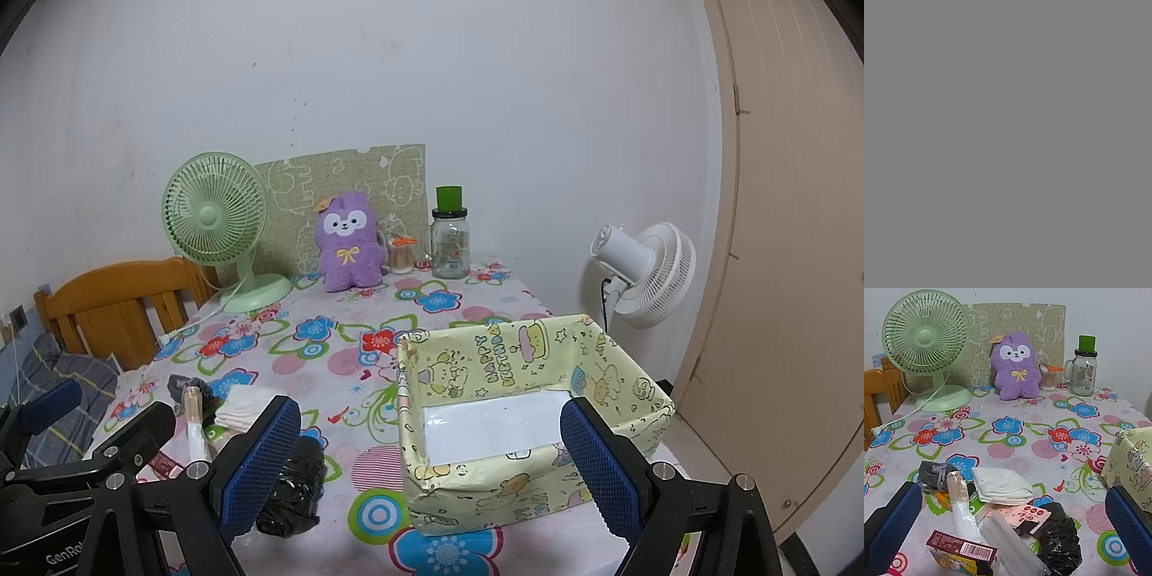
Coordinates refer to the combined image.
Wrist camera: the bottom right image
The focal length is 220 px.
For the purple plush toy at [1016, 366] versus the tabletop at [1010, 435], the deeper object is the purple plush toy.
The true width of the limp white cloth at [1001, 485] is 7.8 cm.
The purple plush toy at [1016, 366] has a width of 13.0 cm.
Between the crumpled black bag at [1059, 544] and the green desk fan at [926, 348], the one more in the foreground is the crumpled black bag.
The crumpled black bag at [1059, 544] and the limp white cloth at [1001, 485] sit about 10.8 cm from each other.
